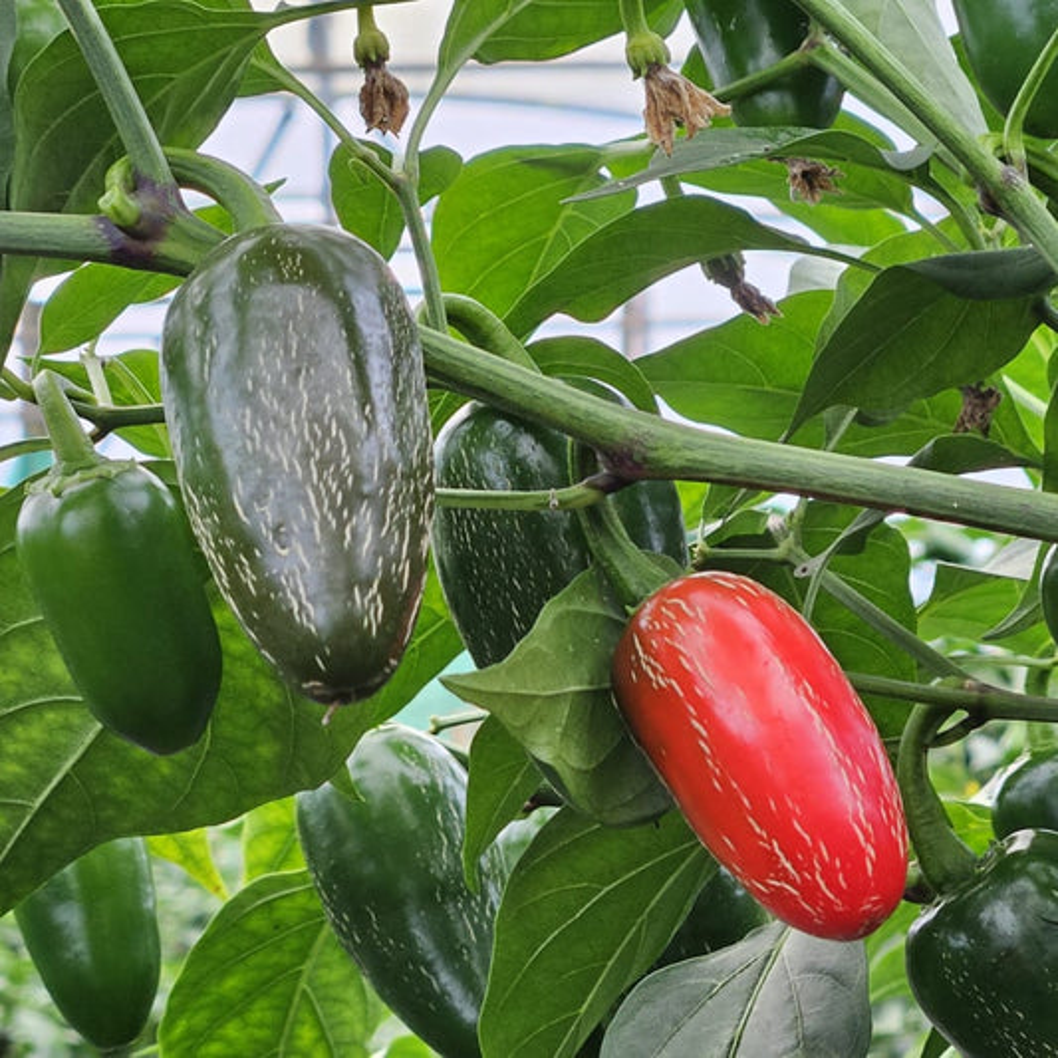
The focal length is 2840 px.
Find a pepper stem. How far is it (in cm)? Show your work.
Location: (927, 804)
Opposite edges: (916, 707), (945, 892)
Size in the image = sqrt((945 - 916)^2 + (892 - 707)^2) = 187 px
Physical size: about 4.0 cm
Depth = focal length * physical size / size in the image = 2840 * 4.0 / 187 = 60.7 cm
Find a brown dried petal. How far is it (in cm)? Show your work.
Location: (675, 106)
Opposite edges: (648, 92), (709, 122)
Size in the image = sqrt((709 - 648)^2 + (122 - 92)^2) = 68 px
Physical size: about 1.4 cm
Depth = focal length * physical size / size in the image = 2840 * 1.4 / 68 = 58.5 cm
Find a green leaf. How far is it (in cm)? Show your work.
Location: (644, 259)
Opposite edges: (505, 318), (826, 251)
Size in the image = sqrt((826 - 505)^2 + (318 - 251)^2) = 328 px
Physical size: about 7.0 cm
Depth = focal length * physical size / size in the image = 2840 * 7.0 / 328 = 60.6 cm
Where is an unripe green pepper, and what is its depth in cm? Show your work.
Location: (304, 451)
Opposite edges: (268, 225), (344, 701)
Size in the image = sqrt((344 - 268)^2 + (701 - 225)^2) = 482 px
Physical size: about 7.5 cm
Depth = focal length * physical size / size in the image = 2840 * 7.5 / 482 = 44.2 cm
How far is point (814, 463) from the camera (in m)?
0.492
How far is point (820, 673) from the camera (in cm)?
50.6
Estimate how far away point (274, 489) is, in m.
0.437
